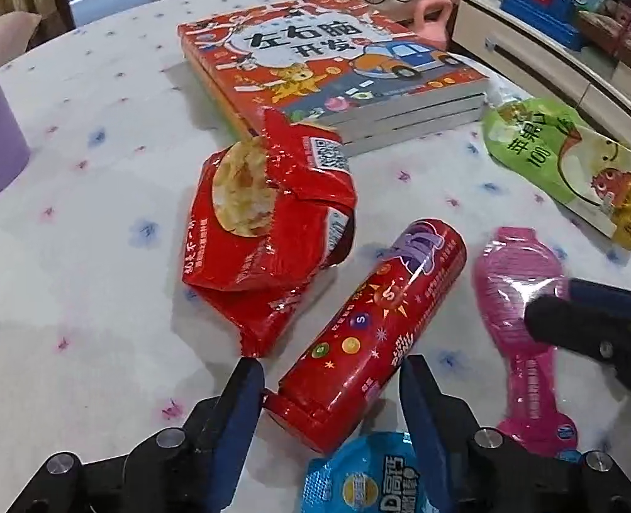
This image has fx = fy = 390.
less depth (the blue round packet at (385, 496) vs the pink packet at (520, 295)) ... the blue round packet
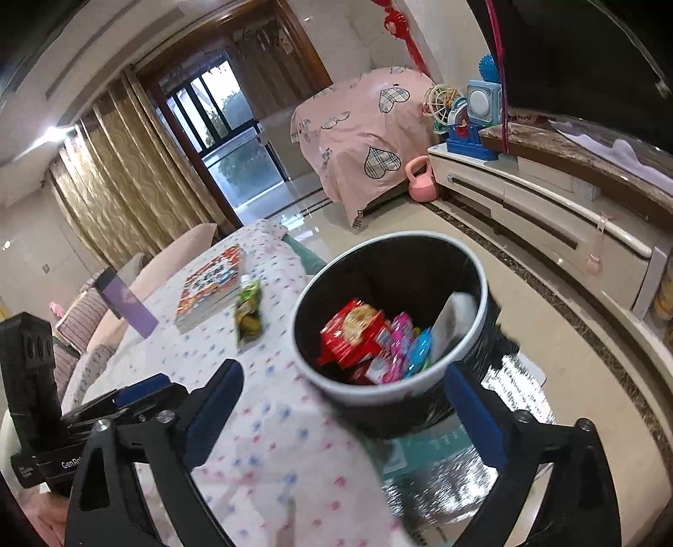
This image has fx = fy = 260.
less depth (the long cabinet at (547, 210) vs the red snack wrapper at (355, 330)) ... the red snack wrapper
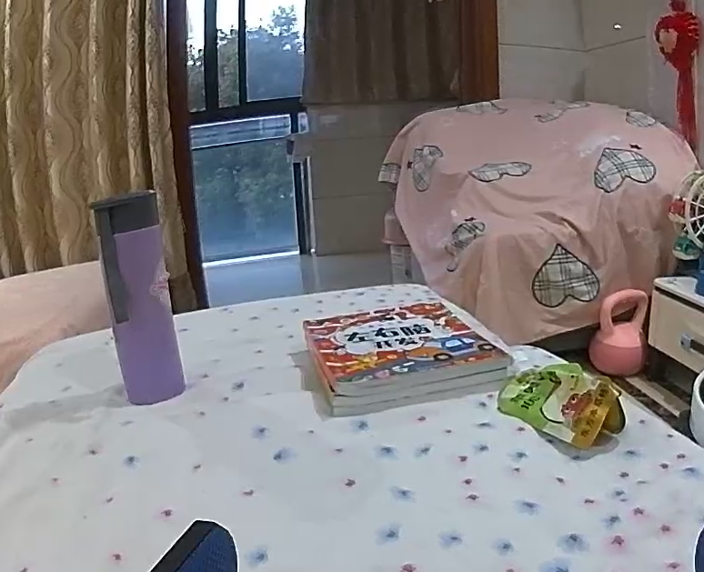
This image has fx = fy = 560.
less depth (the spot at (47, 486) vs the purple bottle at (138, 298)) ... the spot at (47, 486)
